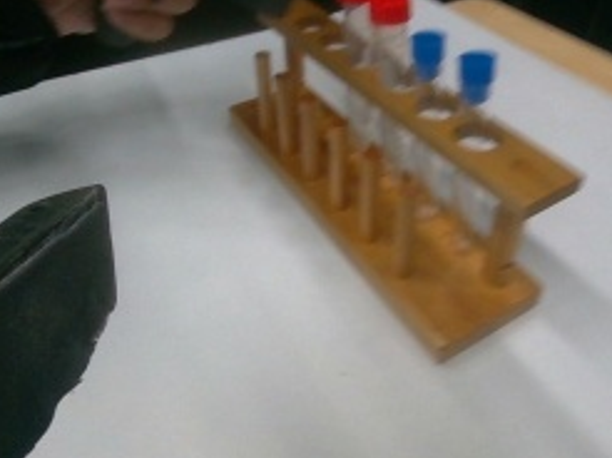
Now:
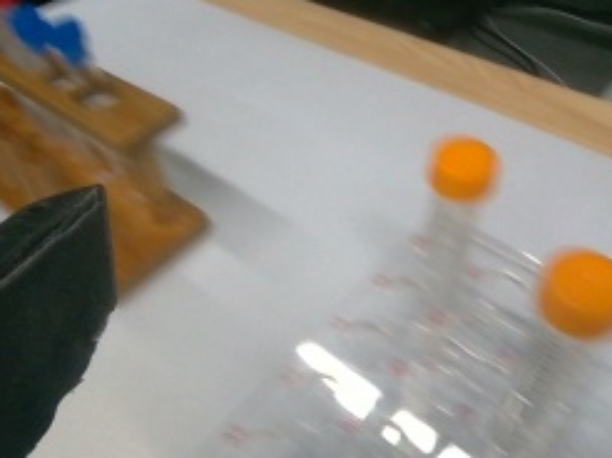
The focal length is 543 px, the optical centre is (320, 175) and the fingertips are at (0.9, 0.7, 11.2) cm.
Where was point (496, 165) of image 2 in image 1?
out of view
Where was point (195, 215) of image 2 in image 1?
[529, 285]
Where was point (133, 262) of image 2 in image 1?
[461, 321]
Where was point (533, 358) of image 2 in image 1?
out of view
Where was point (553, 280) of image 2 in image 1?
out of view
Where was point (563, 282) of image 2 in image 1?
out of view
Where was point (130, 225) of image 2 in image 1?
[457, 276]
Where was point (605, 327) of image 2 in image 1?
out of view
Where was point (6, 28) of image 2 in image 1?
[403, 48]
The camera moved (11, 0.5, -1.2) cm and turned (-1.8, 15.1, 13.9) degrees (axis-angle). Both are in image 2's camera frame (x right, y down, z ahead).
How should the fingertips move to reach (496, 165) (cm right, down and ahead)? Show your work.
Same point in image 1: out of view, so can't triangulate
Estimated depth ≈ 16.9 cm
Right of the camera = (x - centre x) · depth / focal length = (496 - 320) · 16.9 / 543 = 5.5 cm
Down from the camera = (y - centre y) · depth / focal length = (165 - 175) · 16.9 / 543 = -0.3 cm
From the fingertips = (right, down, depth) - fingertips = (5.5, -0.3, 16.9) - (0.9, 0.7, 11.2) = (4.6, -1.0, 5.7) cm
Between the fingers? no
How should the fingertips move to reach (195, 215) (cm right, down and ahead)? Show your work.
Same point in image 1: (529, 285)
Lens distortion: small
Corrected for the turn = (529, 285) rotated by (1.8, -15.1, -13.9) degrees = (394, 228)
Parallax in x = 394 - 195 = 199 px
Pixels from centre = 394 - 320 = 74 px
Depth = (focal length · move right - pixels from centre · move ahead) / parallax = (543 · 11 - 74 · (-1.2)) / 199 = (5973 - (-88.8)) / 199 = 6061.8 / 199 = 30.5 cm
Right of the camera = (x - centre x) · depth / focal length = (195 - 320) · 30.5 / 543 = -7.0 cm
Down from the camera = (y - centre y) · depth / focal length = (215 - 175) · 30.5 / 543 = 2.2 cm
From the fingertips = (right, down, depth) - fingertips = (-7.0, 2.2, 30.5) - (0.9, 0.7, 11.2) = (-7.9, 1.5, 19.3) cm
Between the fingers? no
